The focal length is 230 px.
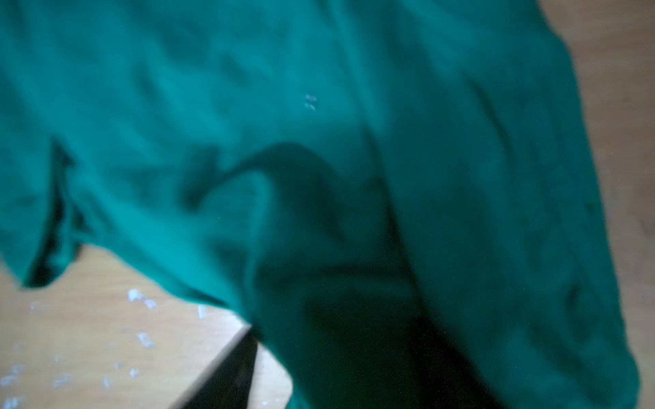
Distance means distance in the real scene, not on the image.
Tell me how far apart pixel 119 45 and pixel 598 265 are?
0.192 m

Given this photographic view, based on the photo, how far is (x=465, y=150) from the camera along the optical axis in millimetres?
80

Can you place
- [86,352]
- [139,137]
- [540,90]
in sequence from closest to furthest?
1. [540,90]
2. [139,137]
3. [86,352]

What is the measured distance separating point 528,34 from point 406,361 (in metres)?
0.111

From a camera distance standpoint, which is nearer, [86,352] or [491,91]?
[491,91]

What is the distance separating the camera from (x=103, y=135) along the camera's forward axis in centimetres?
9.8

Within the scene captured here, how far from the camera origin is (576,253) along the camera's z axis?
0.254 feet

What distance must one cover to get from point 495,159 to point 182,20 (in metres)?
0.124

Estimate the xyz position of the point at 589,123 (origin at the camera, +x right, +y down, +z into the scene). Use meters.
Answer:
(0.086, -0.024, 0.075)

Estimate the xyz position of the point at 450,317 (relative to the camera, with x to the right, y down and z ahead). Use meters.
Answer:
(0.042, 0.038, 0.079)

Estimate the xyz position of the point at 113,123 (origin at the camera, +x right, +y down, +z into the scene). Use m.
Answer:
(-0.092, -0.031, 0.097)

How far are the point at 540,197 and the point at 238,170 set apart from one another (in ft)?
0.359

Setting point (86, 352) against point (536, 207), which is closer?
point (536, 207)

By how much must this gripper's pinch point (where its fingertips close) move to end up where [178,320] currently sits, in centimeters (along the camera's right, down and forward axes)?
(-7.6, 0.7, 2.3)

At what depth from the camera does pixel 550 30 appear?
0.243 feet

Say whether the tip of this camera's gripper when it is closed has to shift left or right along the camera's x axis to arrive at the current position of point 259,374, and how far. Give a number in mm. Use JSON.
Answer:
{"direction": "left", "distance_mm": 33}

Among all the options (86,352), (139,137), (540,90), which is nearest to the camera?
(540,90)

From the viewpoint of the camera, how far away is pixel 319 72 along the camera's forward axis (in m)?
0.082

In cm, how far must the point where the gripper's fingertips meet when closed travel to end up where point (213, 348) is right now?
6.4

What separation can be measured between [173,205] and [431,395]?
0.361 feet

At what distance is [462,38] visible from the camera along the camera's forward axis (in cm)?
7.6

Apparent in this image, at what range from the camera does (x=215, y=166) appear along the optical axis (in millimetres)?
93

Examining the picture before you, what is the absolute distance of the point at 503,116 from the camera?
0.077 meters

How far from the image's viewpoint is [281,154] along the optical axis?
8.8 centimetres

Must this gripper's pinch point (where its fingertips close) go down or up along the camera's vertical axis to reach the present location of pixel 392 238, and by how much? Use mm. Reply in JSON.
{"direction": "up", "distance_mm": 37}

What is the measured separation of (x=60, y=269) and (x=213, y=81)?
0.442ft
